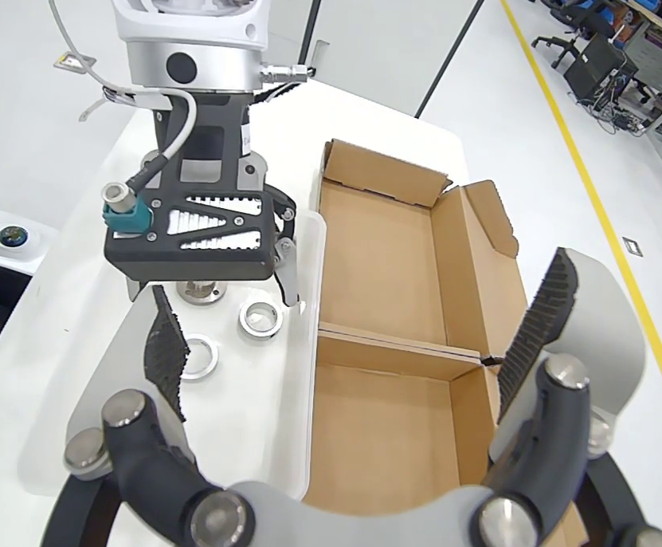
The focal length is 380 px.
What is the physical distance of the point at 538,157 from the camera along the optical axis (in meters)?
2.34

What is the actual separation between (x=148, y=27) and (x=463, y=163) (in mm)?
696

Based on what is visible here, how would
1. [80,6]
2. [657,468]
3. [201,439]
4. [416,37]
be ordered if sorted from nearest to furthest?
1. [201,439]
2. [416,37]
3. [657,468]
4. [80,6]

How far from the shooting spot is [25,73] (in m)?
1.48

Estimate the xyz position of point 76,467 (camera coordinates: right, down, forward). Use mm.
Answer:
(-49, 37, 77)

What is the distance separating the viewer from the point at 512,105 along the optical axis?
2.64 m

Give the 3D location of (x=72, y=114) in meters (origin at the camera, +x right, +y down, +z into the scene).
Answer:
(-0.950, -0.578, 1.444)

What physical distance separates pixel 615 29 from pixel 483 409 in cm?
488.4

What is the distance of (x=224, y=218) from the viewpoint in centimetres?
17.0

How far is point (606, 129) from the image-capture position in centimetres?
297.1

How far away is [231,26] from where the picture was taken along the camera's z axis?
0.660ft

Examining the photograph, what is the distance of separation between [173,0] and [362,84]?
37.80 inches

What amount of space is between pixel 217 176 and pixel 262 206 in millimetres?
36

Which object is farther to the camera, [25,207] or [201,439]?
[25,207]

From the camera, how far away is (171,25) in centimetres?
19.3

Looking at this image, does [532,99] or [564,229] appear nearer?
[564,229]

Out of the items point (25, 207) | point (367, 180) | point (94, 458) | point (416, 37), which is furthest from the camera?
point (25, 207)

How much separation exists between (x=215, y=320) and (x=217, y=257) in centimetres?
30.3

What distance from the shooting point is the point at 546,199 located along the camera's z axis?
2092 millimetres

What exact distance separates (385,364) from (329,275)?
0.471 ft

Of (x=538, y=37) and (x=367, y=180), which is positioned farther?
(x=538, y=37)

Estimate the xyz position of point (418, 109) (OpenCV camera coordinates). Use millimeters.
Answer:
(244, -481, 1096)

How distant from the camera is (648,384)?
1.55m
